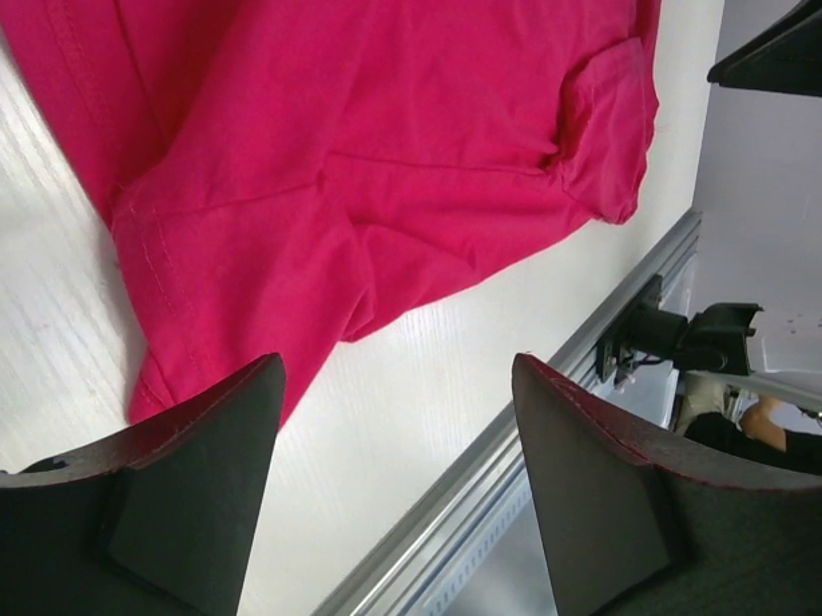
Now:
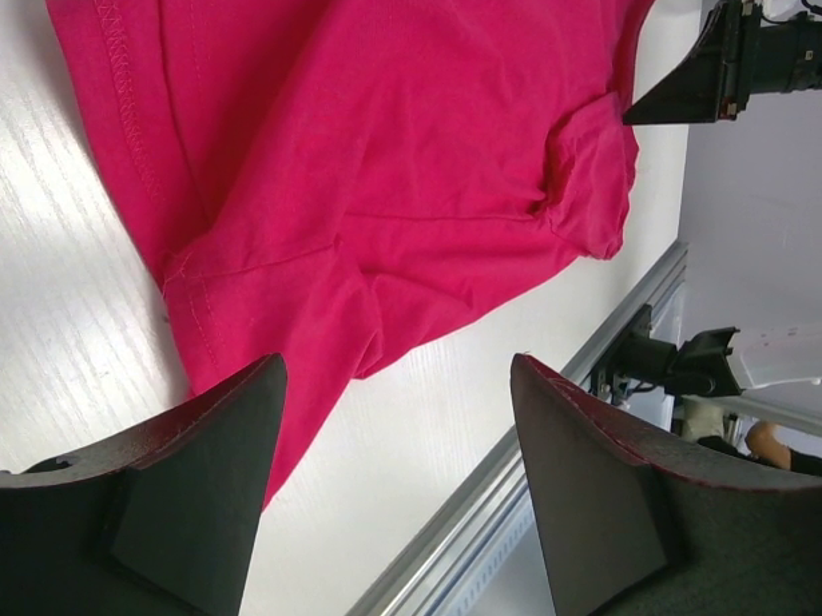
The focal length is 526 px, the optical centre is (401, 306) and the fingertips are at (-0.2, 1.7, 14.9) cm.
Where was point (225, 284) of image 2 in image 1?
[185, 223]
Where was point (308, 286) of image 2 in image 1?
[285, 231]
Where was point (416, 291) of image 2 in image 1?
[413, 247]
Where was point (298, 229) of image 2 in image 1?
[273, 161]
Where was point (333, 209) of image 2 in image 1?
[315, 140]
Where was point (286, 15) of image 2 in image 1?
out of view
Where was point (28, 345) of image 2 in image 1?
out of view
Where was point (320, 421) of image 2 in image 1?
[303, 386]
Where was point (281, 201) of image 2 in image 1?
[251, 126]
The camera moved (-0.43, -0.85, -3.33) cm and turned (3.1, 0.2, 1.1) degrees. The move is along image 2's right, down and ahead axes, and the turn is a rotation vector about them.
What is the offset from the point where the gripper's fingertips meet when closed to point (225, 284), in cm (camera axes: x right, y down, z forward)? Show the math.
In image 1: (185, 223)
Lens distortion: small
With the camera's turn undone = (185, 223) rotated by (-3.1, -0.2, -1.1) degrees = (183, 256)
Disparity in x = 183 - 225 = -42 px
Pixels from centre = 183 - 401 = -218 px
Depth = (focal length * move right - pixels from centre * move ahead) / disparity = (526 * (-0.43) - (-218) * (-3.33)) / (-42) = (-226.18 - 725.94) / (-42) = -952.12 / (-42) = 22.7 cm
Right of the camera = (x - centre x) * depth / focal length = (225 - 401) * 22.7 / 526 = -7.6 cm
Down from the camera = (y - centre y) * depth / focal length = (284 - 306) * 22.7 / 526 = -0.9 cm
Offset = (right, down, depth) - fingertips = (-7.6, -0.9, 22.7) - (-0.2, 1.7, 14.9) = (-7.4, -2.6, 7.8) cm
If I closed now, would that point be between the fingertips? no
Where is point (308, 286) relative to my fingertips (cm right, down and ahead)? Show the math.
In image 1: (285, 231)
Lens distortion: small
With the camera's turn undone = (285, 231) rotated by (-3.1, -0.2, -1.1) degrees = (283, 262)
Disparity in x = 283 - 308 = -25 px
Pixels from centre = 283 - 401 = -118 px
Depth = (focal length * move right - pixels from centre * move ahead) / disparity = (526 * (-0.43) - (-118) * (-3.33)) / (-25) = (-226.18 - 392.94) / (-25) = -619.12 / (-25) = 24.8 cm
Right of the camera = (x - centre x) * depth / focal length = (308 - 401) * 24.8 / 526 = -4.4 cm
Down from the camera = (y - centre y) * depth / focal length = (286 - 306) * 24.8 / 526 = -0.9 cm
Offset = (right, down, depth) - fingertips = (-4.4, -0.9, 24.8) - (-0.2, 1.7, 14.9) = (-4.2, -2.6, 9.9) cm
If I closed now, would that point be between the fingertips? no
